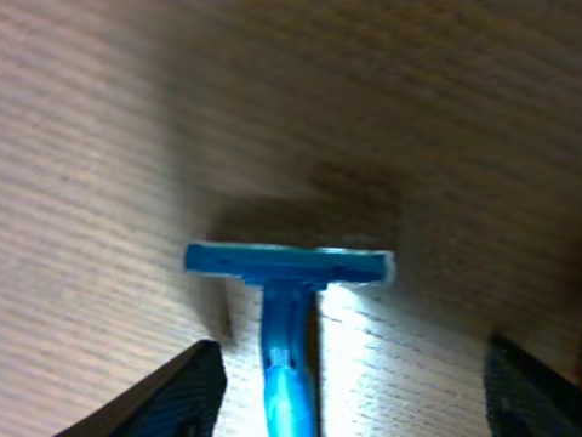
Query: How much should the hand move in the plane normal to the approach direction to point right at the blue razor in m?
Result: 0.009 m left and 0.027 m up
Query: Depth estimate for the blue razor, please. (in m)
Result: Approx. 0.080 m
